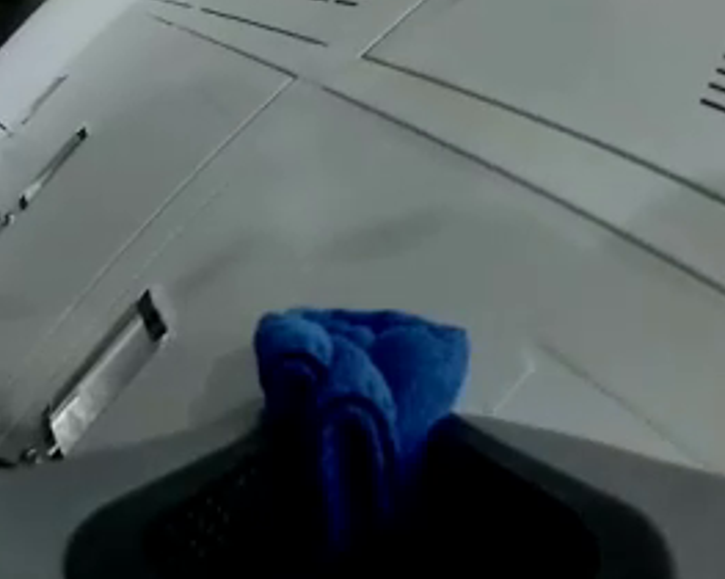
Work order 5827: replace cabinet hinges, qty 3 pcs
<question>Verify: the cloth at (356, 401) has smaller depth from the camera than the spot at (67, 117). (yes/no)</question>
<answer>Yes</answer>
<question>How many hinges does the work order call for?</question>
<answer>It calls for 3 pcs.</answer>
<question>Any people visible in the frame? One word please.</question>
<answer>No</answer>
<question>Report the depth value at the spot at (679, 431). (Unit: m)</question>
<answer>0.095 metres</answer>
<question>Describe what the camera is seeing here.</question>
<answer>A dark gripper holds a bunched blue cloth in front of pale grey panels with metallic handles and vent slots.</answer>
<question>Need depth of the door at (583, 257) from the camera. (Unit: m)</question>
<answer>0.124 metres</answer>
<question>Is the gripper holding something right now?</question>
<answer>Yes, it is.</answer>
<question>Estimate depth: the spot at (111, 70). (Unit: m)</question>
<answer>0.406 metres</answer>
